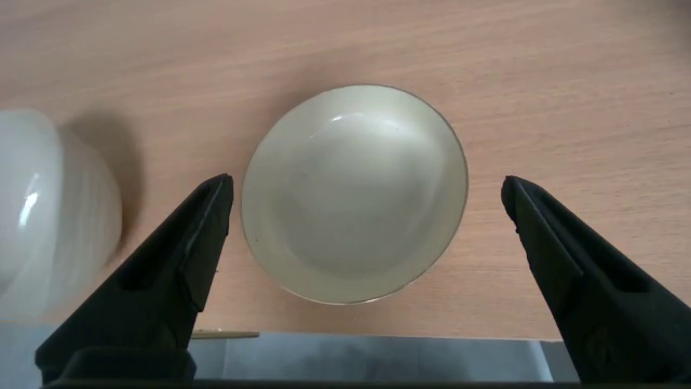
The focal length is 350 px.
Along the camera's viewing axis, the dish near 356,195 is 229 millimetres out.
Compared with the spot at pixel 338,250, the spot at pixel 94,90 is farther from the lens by 128 millimetres.
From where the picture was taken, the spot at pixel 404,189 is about 222 millimetres away.
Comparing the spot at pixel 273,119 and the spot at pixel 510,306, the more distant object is the spot at pixel 273,119.
